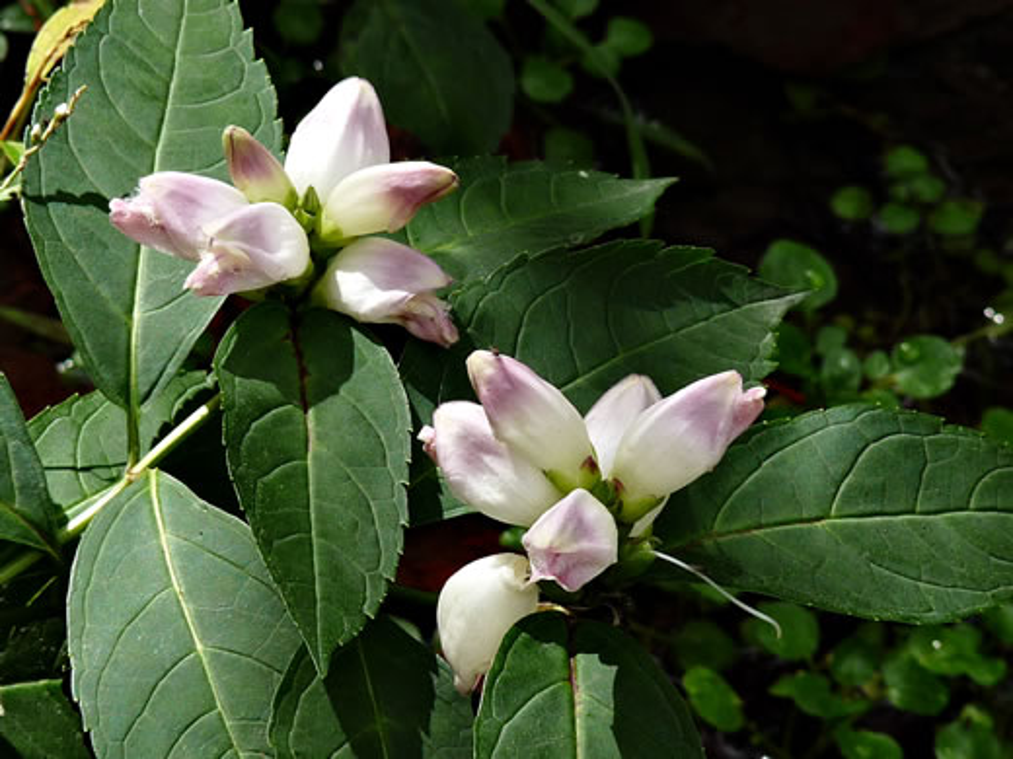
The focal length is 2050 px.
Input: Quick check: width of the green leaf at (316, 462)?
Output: about 3 cm
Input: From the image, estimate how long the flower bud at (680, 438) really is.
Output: about 3 cm
